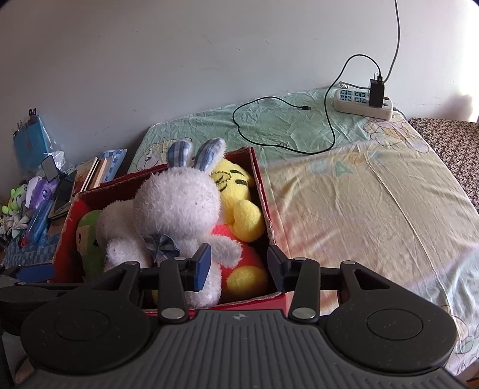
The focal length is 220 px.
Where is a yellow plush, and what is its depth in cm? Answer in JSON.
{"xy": [243, 216], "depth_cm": 20.6}
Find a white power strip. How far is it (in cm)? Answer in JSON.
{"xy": [348, 100], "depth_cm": 50.2}
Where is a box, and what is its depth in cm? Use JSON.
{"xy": [123, 188], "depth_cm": 29.5}
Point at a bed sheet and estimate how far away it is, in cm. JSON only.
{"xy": [380, 201], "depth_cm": 32.8}
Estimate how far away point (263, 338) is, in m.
0.05
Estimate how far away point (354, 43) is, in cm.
50.8
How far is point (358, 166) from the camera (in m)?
0.39
